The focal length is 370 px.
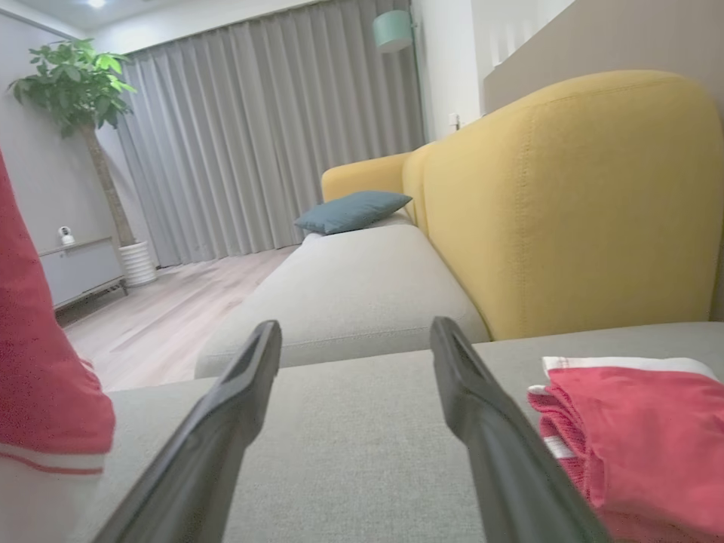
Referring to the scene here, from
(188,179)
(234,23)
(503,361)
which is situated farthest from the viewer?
(188,179)

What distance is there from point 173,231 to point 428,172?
3364mm

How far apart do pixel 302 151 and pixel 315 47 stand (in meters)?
0.90

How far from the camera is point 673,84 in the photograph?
1.618 feet

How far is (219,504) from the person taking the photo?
63 millimetres

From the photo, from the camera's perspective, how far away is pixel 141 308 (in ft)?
8.04

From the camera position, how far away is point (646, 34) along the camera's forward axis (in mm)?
663

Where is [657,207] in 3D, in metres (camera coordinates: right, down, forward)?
(0.392, -0.085, 0.502)

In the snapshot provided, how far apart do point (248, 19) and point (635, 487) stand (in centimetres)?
416.1

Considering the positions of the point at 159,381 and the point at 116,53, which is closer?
the point at 159,381

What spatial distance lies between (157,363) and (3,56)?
281.7cm

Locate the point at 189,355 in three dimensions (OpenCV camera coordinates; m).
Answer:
(-0.729, 0.355, 1.525)

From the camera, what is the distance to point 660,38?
2.071 feet

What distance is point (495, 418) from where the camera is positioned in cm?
7.2

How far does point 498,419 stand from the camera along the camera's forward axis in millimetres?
72

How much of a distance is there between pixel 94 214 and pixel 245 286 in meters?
1.79

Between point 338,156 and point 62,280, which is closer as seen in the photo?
point 62,280

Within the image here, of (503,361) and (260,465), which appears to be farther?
(503,361)

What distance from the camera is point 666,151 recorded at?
0.49m

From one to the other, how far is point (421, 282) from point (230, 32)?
12.139 ft

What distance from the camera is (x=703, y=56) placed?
0.55 meters

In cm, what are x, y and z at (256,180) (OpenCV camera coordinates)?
(-105.9, -90.4, 375.9)

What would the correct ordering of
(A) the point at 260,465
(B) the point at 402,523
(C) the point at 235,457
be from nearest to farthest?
1. (C) the point at 235,457
2. (B) the point at 402,523
3. (A) the point at 260,465
